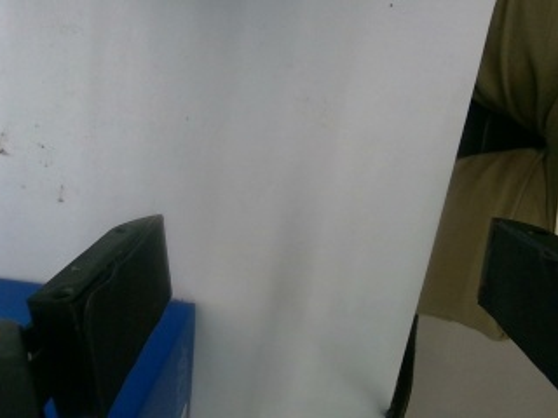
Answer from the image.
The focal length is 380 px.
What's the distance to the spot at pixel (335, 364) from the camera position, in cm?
24 cm
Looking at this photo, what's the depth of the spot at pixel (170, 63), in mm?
204 mm
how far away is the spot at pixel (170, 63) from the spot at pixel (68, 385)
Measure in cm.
18 cm
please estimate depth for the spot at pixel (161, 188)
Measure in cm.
22 cm
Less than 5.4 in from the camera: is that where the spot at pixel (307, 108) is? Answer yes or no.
no
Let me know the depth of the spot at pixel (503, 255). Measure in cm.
8 cm
